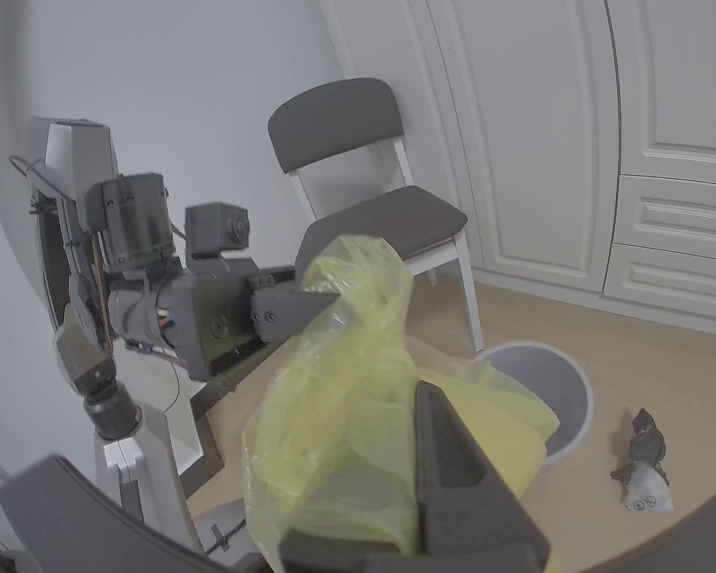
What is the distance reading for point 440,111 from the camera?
586 mm

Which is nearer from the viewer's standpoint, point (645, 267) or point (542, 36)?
point (542, 36)

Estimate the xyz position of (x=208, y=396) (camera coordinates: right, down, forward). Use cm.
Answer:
(-59.3, 43.4, 94.8)

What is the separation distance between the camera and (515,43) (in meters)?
0.338

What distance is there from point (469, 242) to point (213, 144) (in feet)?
3.117

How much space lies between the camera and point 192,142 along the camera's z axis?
0.732 metres

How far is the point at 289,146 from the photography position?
689 mm

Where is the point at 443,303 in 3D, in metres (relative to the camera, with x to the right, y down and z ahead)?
(0.314, 0.068, 0.934)

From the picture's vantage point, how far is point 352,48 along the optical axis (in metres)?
0.633

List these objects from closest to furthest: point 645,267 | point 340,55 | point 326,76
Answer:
1. point 645,267
2. point 340,55
3. point 326,76

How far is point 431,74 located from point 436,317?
0.769m

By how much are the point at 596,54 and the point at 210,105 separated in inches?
42.88

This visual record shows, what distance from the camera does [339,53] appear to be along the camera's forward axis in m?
0.680

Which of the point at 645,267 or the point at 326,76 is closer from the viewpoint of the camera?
the point at 645,267

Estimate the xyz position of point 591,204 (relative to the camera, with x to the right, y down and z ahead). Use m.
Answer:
(0.550, -0.182, 0.444)

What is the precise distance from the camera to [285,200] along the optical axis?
0.982 m

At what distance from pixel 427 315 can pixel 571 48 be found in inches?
34.70

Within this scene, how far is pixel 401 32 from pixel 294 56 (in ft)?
1.720

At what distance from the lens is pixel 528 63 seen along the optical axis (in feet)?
1.154

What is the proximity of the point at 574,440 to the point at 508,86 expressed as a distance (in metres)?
0.702

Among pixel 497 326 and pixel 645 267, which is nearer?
pixel 645 267

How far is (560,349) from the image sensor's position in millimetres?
588

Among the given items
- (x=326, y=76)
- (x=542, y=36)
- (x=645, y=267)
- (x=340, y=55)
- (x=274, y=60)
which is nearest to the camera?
(x=542, y=36)
